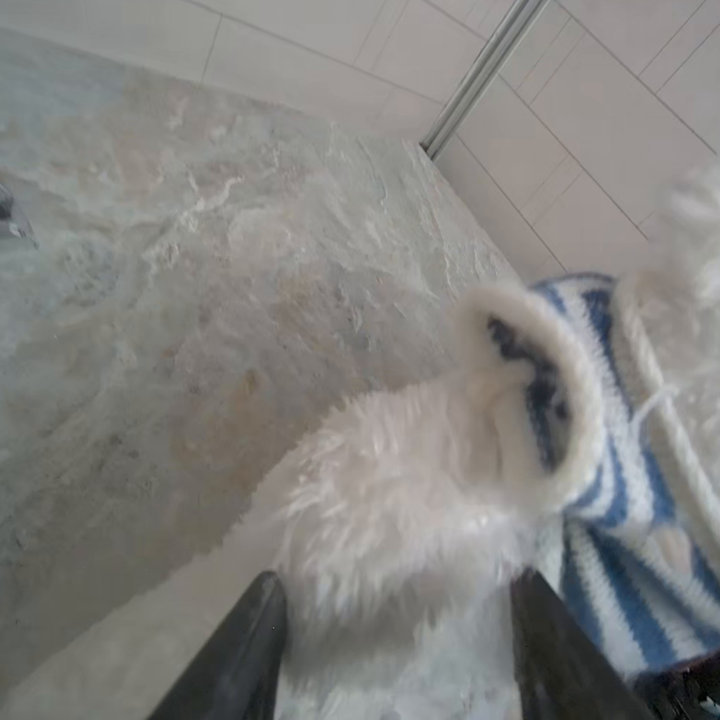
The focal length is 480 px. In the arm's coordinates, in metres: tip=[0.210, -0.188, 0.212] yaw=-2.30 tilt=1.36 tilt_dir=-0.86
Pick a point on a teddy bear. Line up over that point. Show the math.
Teddy bear: at (688, 433)
Going straight down, the gripper lands at: (391, 597)
Error right in the image ≈ 0.051 m
Error up in the image ≈ 0.028 m
Image right, in the arm's axes = (cos(yaw), sin(yaw)) = (cos(-2.30), sin(-2.30)) = (-0.666, -0.746)
Image up, in the arm's axes = (-sin(yaw), cos(yaw)) = (0.746, -0.666)
Move = error right * image right + error up * image up = 0.051 * (-0.666, -0.746) + 0.028 * (0.746, -0.666) = (-0.013, -0.057) m
Target = tip + move = (0.210, -0.188) + (-0.013, -0.057) = (0.197, -0.245) m
Length of the move = sqrt((-0.013)^2 + (-0.057)^2) = 0.058 m
Lined up already (within 0.02 m)? 0.058 >= 0.02, so no
